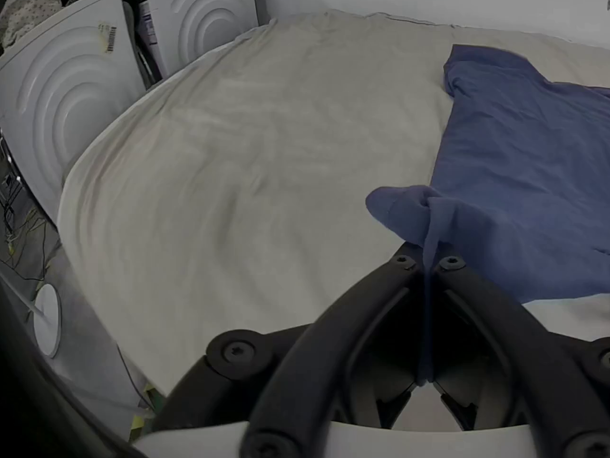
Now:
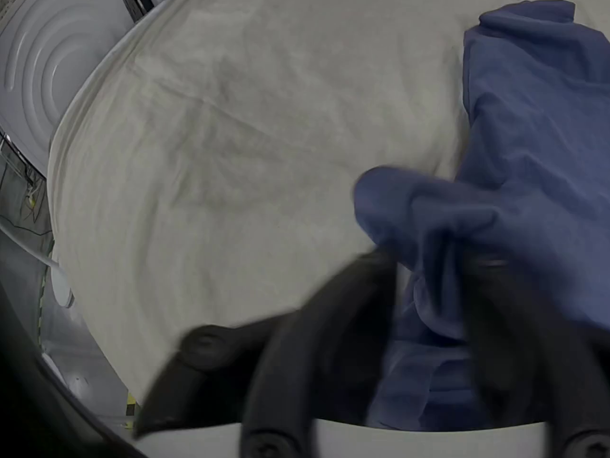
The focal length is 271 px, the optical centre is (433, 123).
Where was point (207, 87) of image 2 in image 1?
[264, 128]
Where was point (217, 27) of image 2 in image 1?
[254, 91]
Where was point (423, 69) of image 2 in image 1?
[418, 111]
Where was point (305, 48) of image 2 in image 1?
[336, 104]
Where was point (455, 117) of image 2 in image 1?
[441, 132]
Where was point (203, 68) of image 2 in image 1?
[254, 117]
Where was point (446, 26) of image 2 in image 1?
[426, 87]
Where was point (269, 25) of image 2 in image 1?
[302, 91]
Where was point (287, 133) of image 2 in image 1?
[341, 148]
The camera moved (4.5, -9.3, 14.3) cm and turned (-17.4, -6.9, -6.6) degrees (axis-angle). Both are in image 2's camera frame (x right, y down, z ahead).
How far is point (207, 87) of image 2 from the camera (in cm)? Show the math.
Match in image 1: (264, 128)
Lens distortion: too large to triangulate
Depth by eye ≈ 23.1 cm
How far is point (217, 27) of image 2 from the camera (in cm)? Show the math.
Match in image 1: (254, 91)
Lens distortion: too large to triangulate
Depth by eye ≈ 30.4 cm
